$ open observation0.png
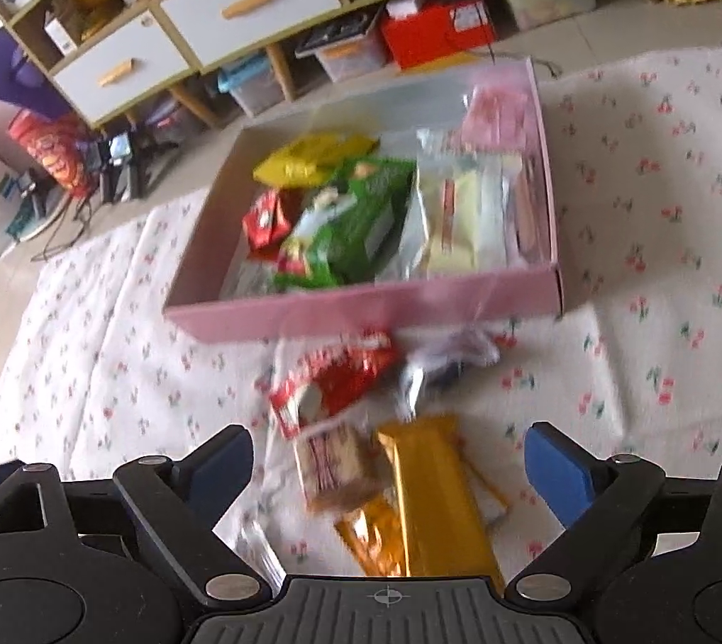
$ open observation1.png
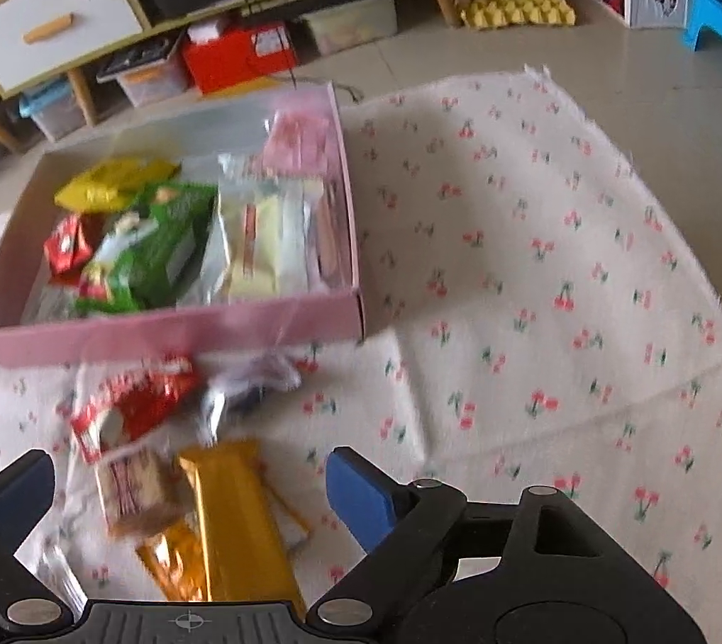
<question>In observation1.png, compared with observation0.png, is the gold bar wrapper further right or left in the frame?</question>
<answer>Left.</answer>
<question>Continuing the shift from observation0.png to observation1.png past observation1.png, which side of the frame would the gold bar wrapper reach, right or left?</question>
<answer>Left.</answer>
